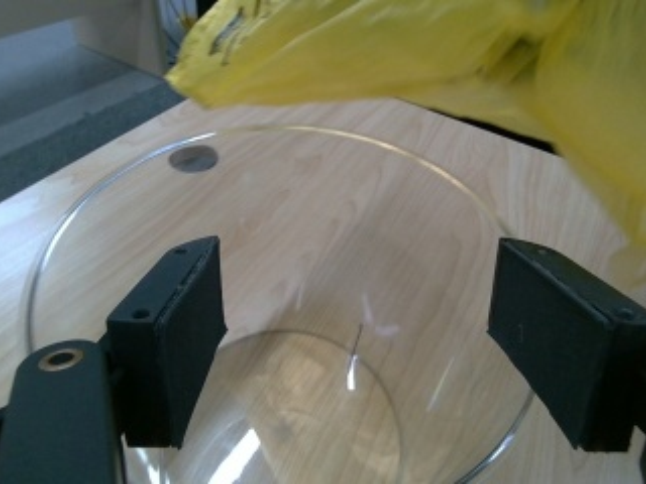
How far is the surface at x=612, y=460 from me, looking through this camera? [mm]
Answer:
267
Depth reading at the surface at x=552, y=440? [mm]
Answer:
270
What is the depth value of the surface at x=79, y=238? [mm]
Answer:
346
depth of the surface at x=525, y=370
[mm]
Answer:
90
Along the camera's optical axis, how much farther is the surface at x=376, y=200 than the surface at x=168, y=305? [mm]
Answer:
342
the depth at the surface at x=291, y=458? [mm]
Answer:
248
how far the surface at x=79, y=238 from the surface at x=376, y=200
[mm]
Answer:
258
